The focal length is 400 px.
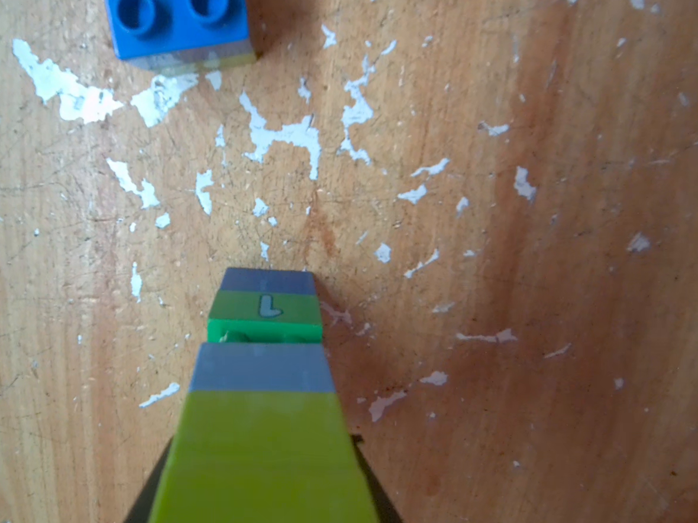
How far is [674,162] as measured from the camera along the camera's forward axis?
0.505 feet

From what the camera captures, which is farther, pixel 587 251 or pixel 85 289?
pixel 587 251

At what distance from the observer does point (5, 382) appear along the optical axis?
140 mm

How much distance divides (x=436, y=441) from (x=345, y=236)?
89 millimetres

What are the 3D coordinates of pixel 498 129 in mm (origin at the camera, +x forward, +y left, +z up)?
(141, -47, 41)

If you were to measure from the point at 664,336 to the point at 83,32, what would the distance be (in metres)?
0.225

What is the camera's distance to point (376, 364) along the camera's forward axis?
16.1 centimetres

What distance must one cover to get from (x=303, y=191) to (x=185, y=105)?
48mm

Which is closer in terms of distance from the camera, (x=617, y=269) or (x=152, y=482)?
(x=152, y=482)

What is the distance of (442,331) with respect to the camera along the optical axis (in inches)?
6.34

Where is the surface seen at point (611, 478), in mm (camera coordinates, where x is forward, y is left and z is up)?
(193, -100, -80)

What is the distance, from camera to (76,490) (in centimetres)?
16.0

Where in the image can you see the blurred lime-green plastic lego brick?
[264, 496]

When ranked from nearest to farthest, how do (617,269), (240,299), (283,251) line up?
(240,299) < (283,251) < (617,269)

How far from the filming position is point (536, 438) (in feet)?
0.597

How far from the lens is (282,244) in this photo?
0.141 metres

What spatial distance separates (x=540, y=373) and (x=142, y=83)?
0.174 meters

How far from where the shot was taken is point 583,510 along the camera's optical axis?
0.196 m
